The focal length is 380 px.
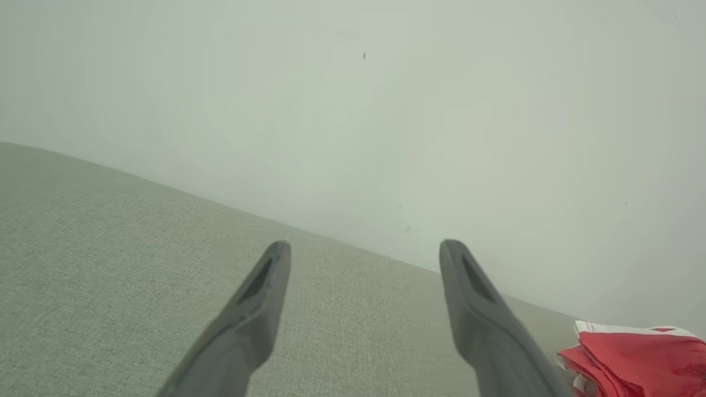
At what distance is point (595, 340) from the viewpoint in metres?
0.388

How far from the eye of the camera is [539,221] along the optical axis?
723mm

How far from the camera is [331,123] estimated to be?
0.644 metres

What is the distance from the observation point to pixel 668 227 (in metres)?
0.745

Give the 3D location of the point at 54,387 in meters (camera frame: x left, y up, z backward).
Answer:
(0.169, -0.106, -0.196)

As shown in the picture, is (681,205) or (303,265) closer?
(303,265)

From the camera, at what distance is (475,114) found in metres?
0.655

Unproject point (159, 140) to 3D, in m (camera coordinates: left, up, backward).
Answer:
(0.317, 0.094, -0.629)

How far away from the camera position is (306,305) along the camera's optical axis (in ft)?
1.133

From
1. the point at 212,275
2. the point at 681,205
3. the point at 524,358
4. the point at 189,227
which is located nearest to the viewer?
the point at 524,358

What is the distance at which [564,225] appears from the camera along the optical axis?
2.390ft

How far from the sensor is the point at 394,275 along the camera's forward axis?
483 mm

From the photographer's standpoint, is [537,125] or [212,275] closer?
[212,275]

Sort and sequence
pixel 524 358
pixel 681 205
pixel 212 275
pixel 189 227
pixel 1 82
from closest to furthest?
pixel 524 358
pixel 212 275
pixel 189 227
pixel 1 82
pixel 681 205

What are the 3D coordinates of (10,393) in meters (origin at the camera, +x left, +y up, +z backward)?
(0.186, -0.104, -0.185)

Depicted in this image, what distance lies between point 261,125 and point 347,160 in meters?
0.154

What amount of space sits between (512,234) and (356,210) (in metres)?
0.316

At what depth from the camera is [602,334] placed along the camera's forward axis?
39.0 cm

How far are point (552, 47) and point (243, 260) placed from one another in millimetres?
596

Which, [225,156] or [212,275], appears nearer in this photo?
[212,275]

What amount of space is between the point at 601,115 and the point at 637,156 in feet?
0.392

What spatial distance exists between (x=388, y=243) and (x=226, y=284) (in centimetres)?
43.1

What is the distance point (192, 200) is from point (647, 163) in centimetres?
80.2
